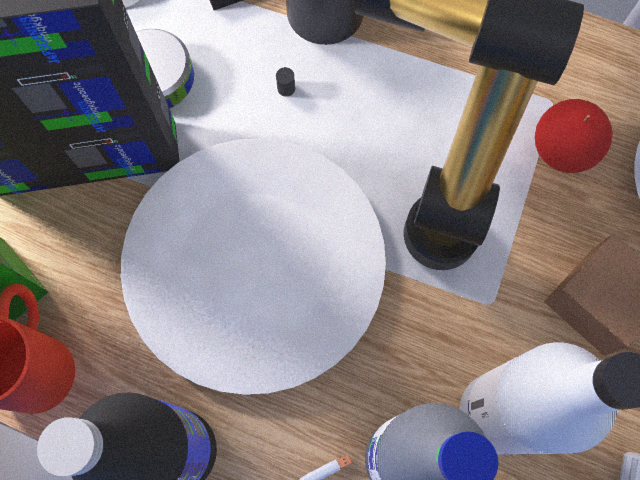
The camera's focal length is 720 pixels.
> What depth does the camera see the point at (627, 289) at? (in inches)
Approx. 25.6 in
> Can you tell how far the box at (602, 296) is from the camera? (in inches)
Approx. 25.6 in
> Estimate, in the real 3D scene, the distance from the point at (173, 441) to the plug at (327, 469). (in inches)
Approx. 8.2 in
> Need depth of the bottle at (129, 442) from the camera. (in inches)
Approx. 17.5 in
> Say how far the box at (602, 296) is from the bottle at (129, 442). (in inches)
Approx. 17.1 in
